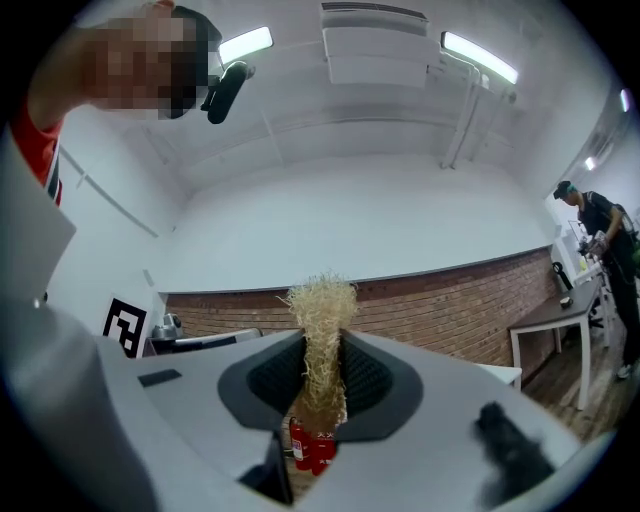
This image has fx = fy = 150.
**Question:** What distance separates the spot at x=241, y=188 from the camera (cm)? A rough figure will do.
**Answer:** 182 cm.

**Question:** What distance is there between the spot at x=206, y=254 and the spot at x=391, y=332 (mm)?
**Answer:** About 1911 mm apart.

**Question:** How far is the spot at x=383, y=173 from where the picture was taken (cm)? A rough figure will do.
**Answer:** Maybe 162 cm.

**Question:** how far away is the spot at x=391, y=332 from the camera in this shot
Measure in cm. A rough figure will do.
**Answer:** The camera is 102 cm from the spot at x=391, y=332.

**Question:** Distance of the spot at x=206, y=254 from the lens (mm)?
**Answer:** Close to 1400 mm.

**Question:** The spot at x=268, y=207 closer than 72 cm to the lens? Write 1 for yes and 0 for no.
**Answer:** 0

